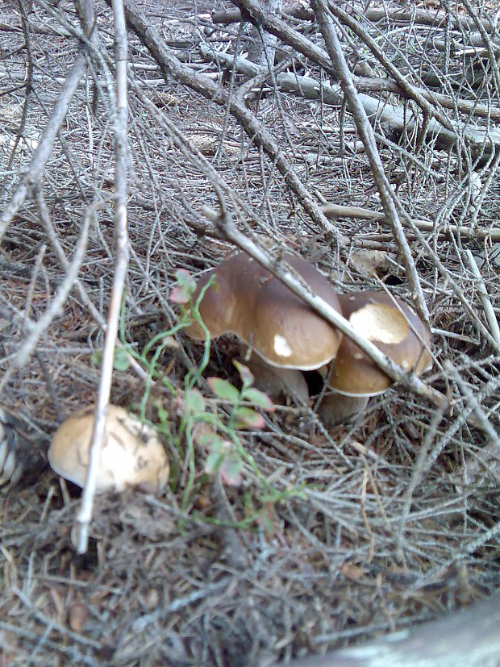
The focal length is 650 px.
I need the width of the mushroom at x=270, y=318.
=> 0.101 m
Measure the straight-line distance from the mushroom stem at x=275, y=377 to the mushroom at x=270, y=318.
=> 0.075 m
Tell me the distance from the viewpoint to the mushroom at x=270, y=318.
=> 0.430 m
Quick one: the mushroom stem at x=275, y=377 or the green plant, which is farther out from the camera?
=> the mushroom stem
